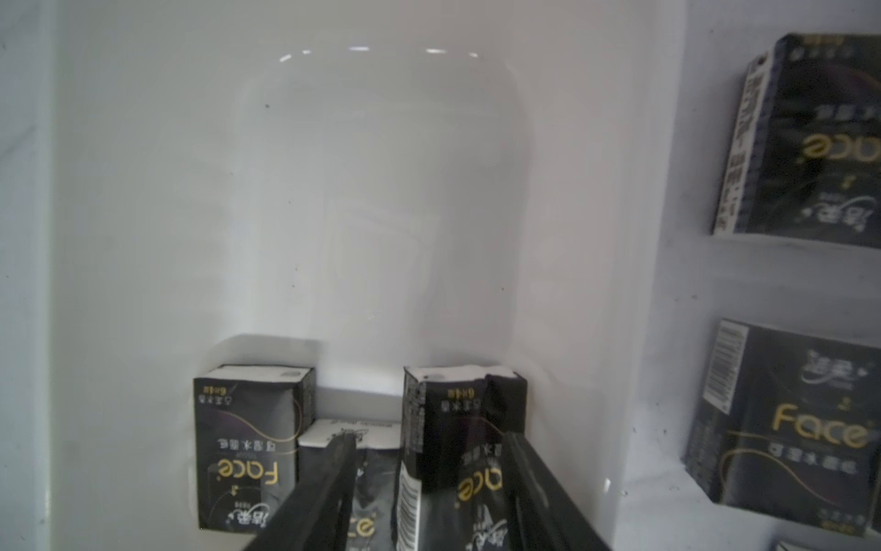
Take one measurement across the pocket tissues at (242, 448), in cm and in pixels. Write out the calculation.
Actual size ≈ 4.3 cm
Edges: (196, 448), (297, 448)
Apparent size = 297 - 196 = 101 px
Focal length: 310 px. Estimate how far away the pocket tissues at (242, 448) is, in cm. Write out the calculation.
Distance = focal length · actual size / apparent size = 310 · 4.3 / 101 = 13.2 cm
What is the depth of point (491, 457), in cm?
11.4
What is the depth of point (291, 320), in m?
0.146
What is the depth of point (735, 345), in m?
0.115
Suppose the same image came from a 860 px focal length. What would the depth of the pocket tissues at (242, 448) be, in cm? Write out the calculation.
Distance = focal length · actual size / apparent size = 860 · 4.3 / 101 = 36.6 cm
